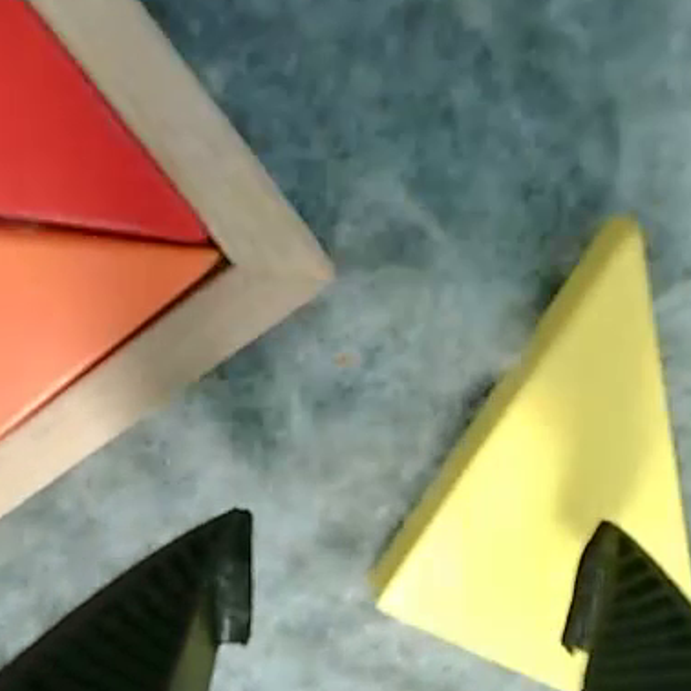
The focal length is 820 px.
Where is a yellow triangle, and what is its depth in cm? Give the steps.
Location: (565, 450)
Endpoints: (487, 403), (686, 536)
Apparent size = √((686 - 487)² + (536 - 403)²) = 239 px
Actual size ≈ 4.0 cm
Distance from the camera = focal length × actual size / apparent size = 820 × 4.0 / 239 = 13.7 cm
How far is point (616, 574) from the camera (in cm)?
10.8
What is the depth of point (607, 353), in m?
0.12
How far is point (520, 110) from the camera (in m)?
0.12
